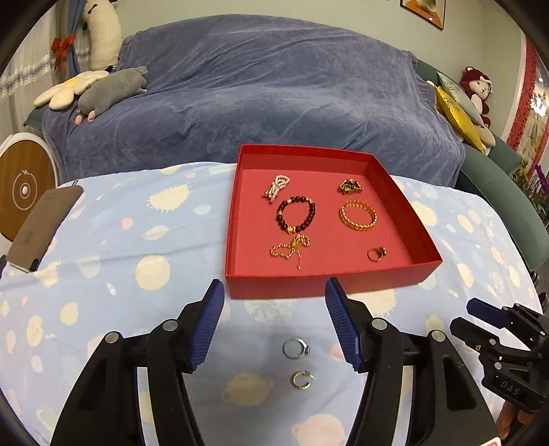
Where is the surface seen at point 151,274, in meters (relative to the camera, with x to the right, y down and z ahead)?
(-0.140, 0.049, 0.208)

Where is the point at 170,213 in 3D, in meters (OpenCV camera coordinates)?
(-0.148, -0.024, 0.272)

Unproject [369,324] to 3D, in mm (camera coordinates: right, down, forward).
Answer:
(38, 38, 75)

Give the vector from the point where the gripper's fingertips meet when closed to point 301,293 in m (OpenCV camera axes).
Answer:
(0.025, 0.027, 0.071)

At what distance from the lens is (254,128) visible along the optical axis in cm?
69.6

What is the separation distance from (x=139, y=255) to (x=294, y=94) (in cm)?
85.5

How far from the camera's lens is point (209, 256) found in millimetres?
234

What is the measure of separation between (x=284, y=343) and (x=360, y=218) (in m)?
0.208

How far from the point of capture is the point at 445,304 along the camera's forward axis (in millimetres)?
208

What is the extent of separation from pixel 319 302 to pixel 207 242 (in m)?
0.146

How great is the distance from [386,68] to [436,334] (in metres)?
1.529

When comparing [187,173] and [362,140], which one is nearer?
[187,173]

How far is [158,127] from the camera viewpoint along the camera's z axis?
0.643m

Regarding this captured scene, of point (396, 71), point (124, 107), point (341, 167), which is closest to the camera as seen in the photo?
point (341, 167)

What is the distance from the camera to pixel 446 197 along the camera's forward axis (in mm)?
383

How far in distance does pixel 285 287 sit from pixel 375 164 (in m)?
0.282

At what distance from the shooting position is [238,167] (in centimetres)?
29.0

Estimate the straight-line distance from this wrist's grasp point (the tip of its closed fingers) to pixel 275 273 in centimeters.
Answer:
9.9

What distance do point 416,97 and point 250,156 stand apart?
1.310m

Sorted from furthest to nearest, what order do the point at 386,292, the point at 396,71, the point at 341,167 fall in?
the point at 396,71 > the point at 341,167 > the point at 386,292

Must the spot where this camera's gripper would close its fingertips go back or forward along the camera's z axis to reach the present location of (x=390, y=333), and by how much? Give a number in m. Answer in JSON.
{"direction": "back", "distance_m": 0.064}

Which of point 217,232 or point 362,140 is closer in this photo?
point 217,232

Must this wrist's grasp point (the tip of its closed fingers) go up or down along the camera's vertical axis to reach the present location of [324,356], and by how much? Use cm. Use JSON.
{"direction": "down", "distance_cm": 8.3}

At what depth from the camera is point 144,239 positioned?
23.7 centimetres

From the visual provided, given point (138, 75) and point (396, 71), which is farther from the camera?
point (396, 71)

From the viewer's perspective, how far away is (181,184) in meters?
0.316

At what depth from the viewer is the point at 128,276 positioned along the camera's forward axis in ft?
0.656
